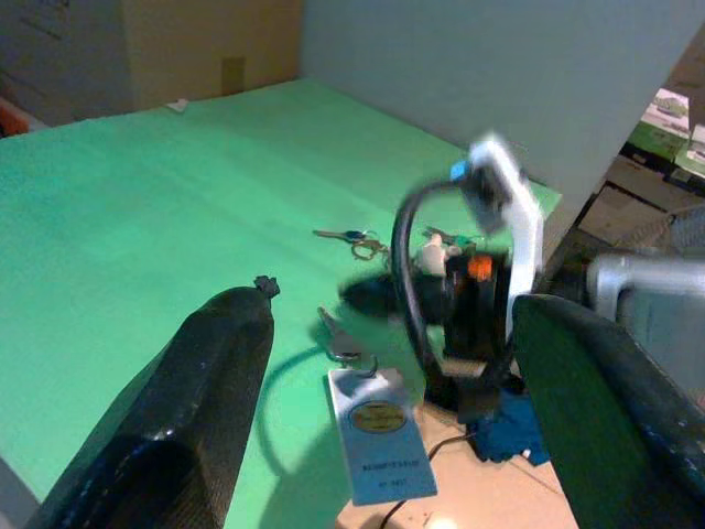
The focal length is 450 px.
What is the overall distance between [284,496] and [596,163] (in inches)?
22.81

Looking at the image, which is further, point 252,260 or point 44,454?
point 252,260

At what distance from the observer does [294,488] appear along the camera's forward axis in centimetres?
22.6

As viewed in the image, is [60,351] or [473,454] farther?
[473,454]

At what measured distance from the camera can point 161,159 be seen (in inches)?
18.00

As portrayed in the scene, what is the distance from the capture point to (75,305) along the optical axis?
0.946ft

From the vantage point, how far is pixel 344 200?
46.6cm

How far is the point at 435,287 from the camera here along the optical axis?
0.709 ft

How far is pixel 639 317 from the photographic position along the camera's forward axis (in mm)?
192

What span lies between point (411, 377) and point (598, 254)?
0.144 m

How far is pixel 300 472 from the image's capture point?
233 mm

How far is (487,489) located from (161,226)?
2.590ft

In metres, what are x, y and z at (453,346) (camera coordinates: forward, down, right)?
(0.212, 0.038, 0.045)

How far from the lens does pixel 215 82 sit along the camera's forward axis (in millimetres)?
616

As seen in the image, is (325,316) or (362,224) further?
(362,224)

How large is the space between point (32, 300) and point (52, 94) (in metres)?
0.459

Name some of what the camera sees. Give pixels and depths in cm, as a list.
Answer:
- blue tag (380, 424): 26.5 cm

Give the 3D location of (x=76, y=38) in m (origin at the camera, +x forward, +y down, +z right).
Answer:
(0.525, -0.276, -0.339)
